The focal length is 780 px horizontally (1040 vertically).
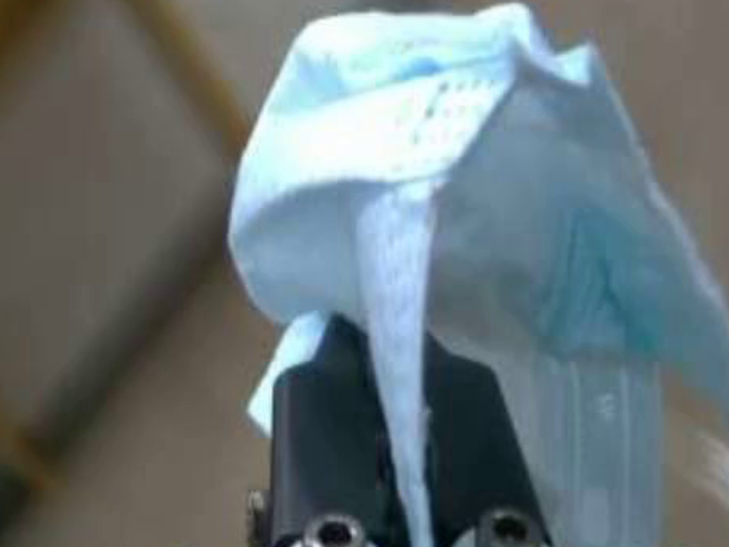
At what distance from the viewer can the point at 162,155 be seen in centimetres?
183.8

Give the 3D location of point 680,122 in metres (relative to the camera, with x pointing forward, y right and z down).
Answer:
(0.955, 0.366, -0.130)

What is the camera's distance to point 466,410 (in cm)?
12.2

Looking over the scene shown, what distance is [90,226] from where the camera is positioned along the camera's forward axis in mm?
1793

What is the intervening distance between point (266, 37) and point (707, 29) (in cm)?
111.2

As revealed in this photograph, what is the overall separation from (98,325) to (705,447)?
148.6 centimetres

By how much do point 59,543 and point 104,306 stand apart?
1.820 ft

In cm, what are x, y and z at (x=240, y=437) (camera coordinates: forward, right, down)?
(116.7, -18.9, 18.8)

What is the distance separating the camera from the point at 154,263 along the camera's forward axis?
1.86 meters

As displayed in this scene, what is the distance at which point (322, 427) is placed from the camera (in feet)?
0.40

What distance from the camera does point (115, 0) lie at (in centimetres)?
174.7

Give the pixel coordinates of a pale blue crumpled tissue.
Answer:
(493,187)

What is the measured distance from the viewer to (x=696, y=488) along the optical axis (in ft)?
2.12

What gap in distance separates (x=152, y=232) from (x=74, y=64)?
1.099 feet

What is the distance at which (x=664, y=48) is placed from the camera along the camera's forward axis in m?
1.07
